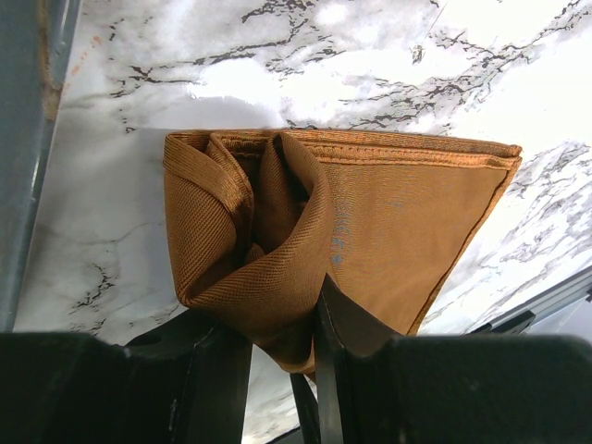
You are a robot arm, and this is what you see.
### Euclidean distance, fingertips → the soft rust-brown cloth napkin near 272,210 (meters)? Digits only.
0.039

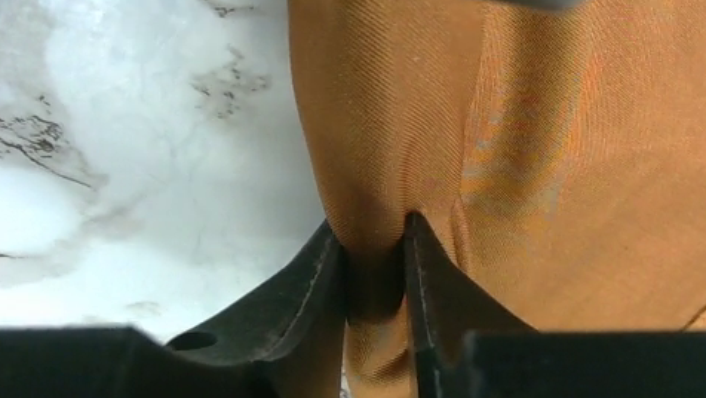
### Euclidean distance, fingertips → the cloth near 611,158 (meters)? Digits only.
0.066

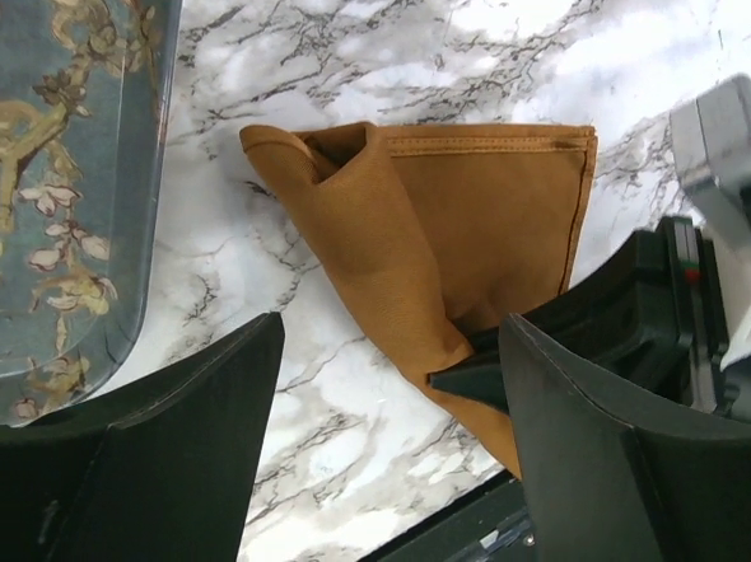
### Euclidean distance, fingertips → the soft rust-brown cloth napkin near 442,228 (meters)? Digits only.
0.099

